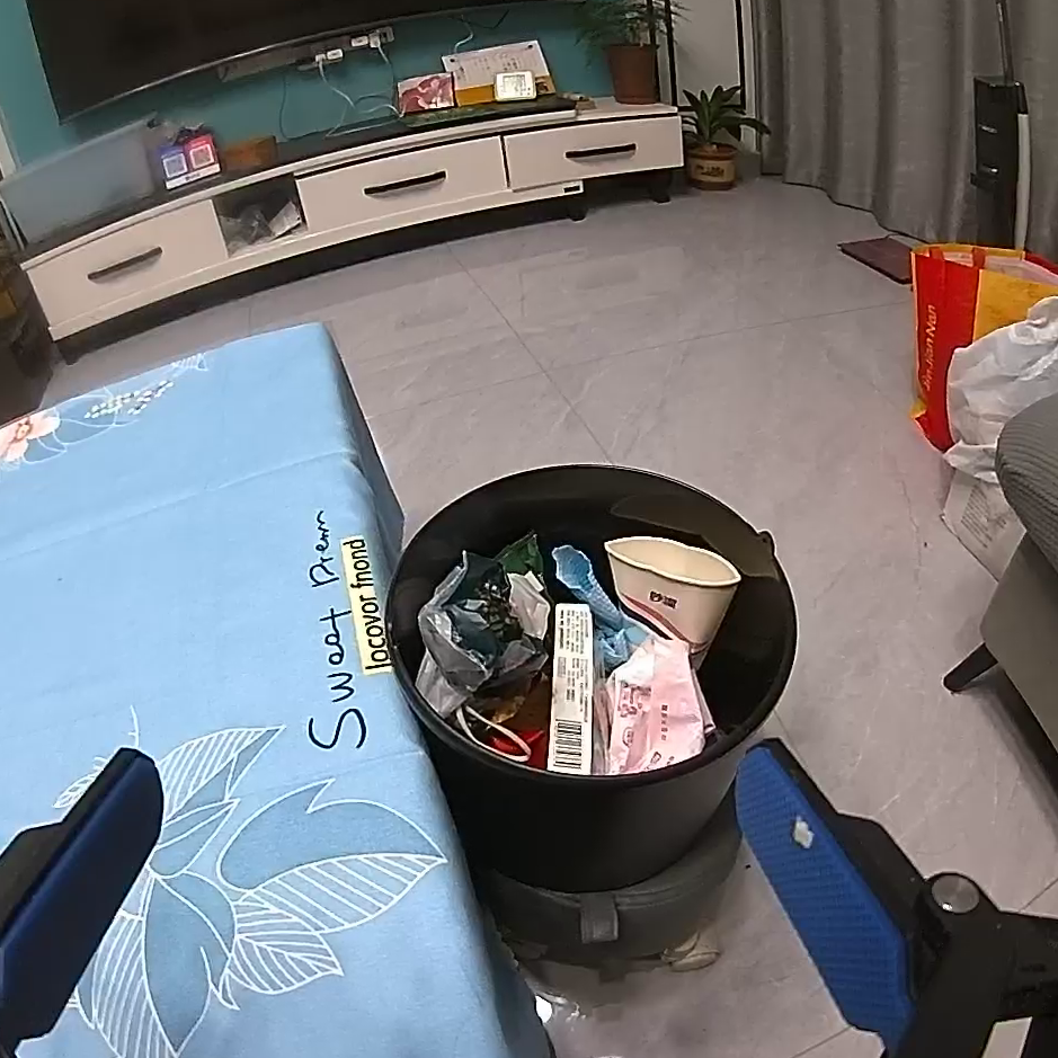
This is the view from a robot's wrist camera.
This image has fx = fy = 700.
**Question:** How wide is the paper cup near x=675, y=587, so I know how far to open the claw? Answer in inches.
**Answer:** 2.1 inches.

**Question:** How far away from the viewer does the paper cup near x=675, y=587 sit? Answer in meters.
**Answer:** 0.407 meters.

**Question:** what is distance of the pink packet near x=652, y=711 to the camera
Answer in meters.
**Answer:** 0.380 meters.

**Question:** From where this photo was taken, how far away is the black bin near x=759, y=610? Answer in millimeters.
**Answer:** 365 millimeters.

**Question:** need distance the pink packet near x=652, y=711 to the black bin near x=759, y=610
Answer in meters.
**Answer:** 0.084 meters.

